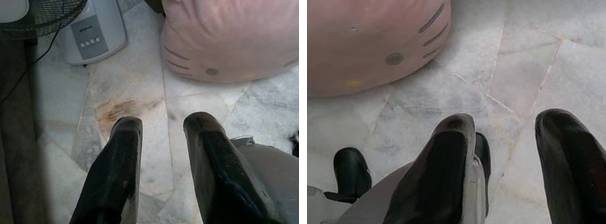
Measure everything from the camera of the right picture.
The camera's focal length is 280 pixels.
The picture puts the pink pillow at 344,10 at a depth of 410 mm.
The camera is separated from the spot at pixel 518,155 by 624 mm.
Seen from the camera, the spot at pixel 524,41 lies at a depth of 634 mm.
From where the picture was taken, the spot at pixel 419,80 is about 658 mm away.
distance from the spot at pixel 518,155 to the pink pillow at 344,10 is roughly 442 mm
The straight-line distance between the spot at pixel 357,175 and the spot at pixel 330,182 is 86 mm.
